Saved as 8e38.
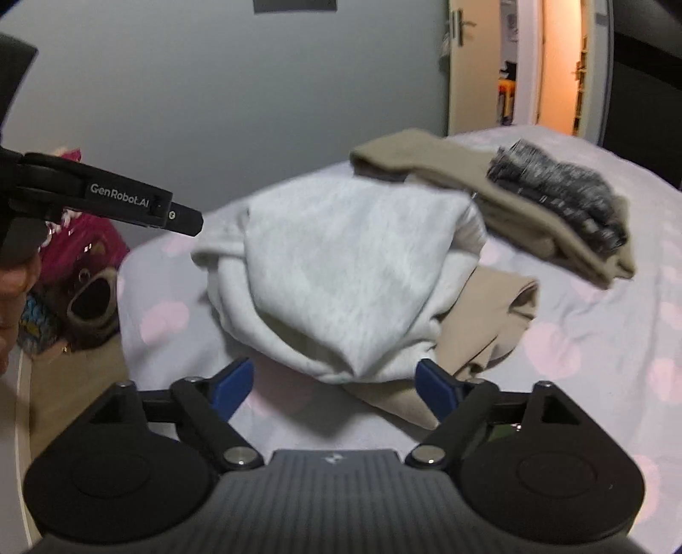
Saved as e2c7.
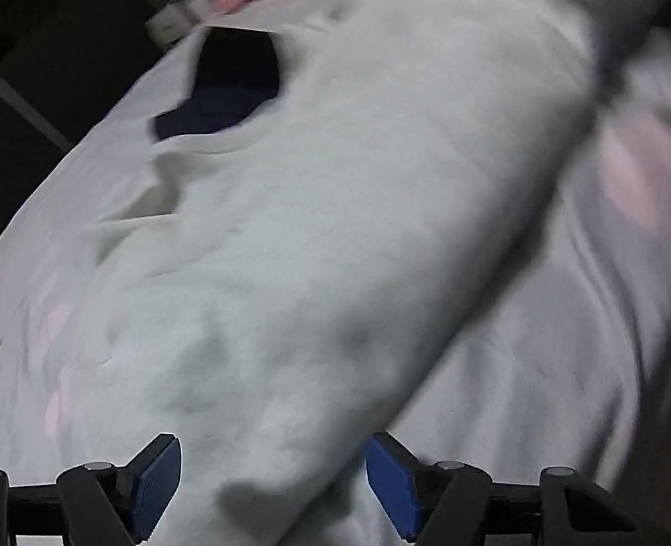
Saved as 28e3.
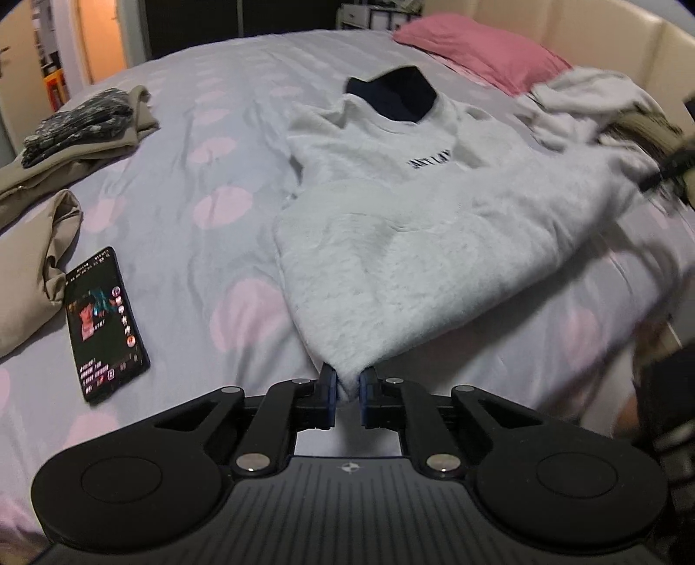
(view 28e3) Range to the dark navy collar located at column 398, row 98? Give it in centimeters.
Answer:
~44.7 cm
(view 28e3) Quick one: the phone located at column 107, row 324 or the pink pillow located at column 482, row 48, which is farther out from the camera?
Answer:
the pink pillow
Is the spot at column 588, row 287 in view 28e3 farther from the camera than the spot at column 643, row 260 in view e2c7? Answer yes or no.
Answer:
yes
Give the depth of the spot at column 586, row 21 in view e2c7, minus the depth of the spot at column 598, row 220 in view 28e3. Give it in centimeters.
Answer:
-3.9 cm
